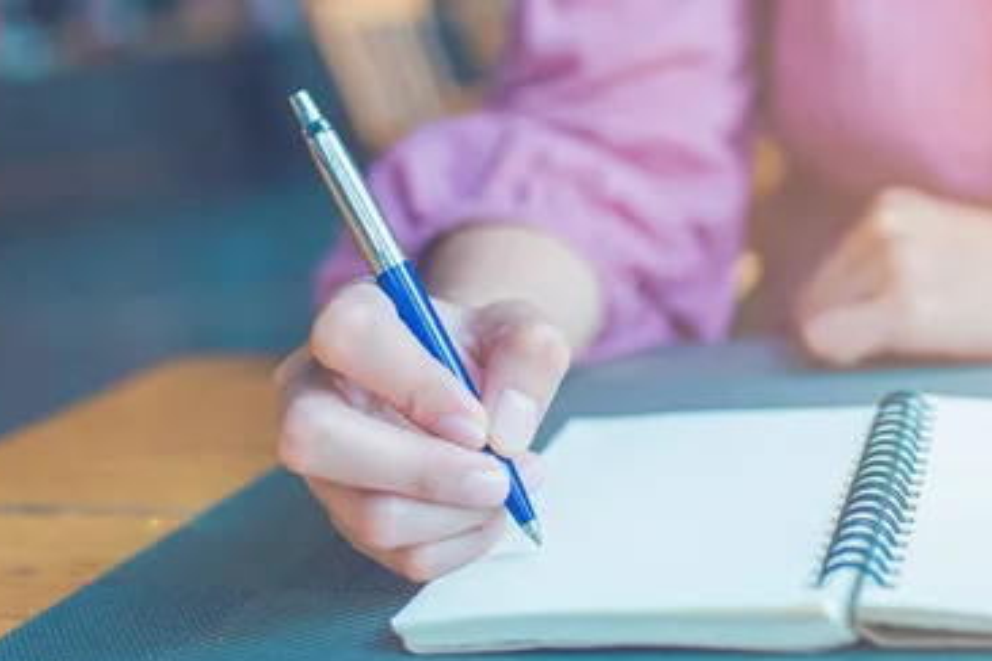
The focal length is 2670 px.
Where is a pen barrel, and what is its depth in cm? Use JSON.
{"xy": [445, 356], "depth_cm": 74.0}
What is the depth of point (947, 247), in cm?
96.4
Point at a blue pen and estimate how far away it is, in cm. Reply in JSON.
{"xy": [394, 266], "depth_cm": 74.6}
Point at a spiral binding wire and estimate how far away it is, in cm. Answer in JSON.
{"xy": [882, 491], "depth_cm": 73.7}
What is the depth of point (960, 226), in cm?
97.8
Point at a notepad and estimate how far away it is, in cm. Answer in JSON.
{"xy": [922, 532], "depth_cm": 71.0}
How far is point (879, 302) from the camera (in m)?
0.943
